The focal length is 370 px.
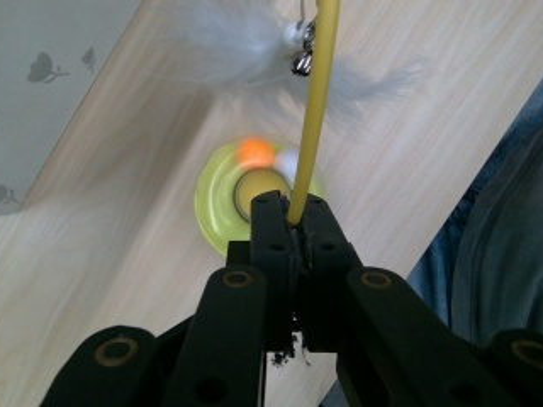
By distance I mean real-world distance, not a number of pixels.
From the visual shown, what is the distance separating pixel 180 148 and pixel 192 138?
12 mm

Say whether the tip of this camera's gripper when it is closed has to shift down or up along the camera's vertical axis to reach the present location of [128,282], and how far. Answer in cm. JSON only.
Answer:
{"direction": "down", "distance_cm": 5.7}

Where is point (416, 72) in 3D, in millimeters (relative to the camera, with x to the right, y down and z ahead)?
(113, -102, 291)

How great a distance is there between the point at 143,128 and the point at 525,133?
0.331m

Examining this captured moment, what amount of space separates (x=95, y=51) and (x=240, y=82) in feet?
0.341

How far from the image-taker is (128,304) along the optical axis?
295 mm

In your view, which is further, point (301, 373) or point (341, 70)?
point (301, 373)

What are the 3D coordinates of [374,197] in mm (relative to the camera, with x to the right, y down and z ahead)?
(82, -5, 299)

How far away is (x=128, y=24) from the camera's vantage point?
0.270 meters

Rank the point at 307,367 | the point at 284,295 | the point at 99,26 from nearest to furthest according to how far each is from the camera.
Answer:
the point at 284,295, the point at 99,26, the point at 307,367

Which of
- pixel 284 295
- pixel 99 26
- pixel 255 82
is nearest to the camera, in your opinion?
pixel 284 295

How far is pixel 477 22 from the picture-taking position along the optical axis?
0.951 ft

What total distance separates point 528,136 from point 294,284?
32.8 centimetres

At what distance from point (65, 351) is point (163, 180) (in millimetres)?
166

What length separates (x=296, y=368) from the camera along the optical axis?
12.22 inches

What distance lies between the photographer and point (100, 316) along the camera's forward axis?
0.967ft

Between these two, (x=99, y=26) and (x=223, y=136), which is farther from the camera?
(x=223, y=136)

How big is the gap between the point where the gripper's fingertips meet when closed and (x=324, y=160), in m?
0.188

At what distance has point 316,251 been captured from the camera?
8.6 centimetres

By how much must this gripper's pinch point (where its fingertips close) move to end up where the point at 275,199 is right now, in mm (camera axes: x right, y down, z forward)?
(-3, -9, 24)

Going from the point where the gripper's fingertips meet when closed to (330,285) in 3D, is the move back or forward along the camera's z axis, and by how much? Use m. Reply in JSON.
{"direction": "back", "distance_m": 0.029}

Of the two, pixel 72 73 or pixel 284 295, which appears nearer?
pixel 284 295

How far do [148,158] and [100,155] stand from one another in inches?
1.47

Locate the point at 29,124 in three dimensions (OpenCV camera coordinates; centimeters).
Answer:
(-15.4, -5.0, 22.6)

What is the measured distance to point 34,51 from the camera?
192 millimetres

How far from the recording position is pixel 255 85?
0.934 ft

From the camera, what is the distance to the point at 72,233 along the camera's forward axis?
287mm
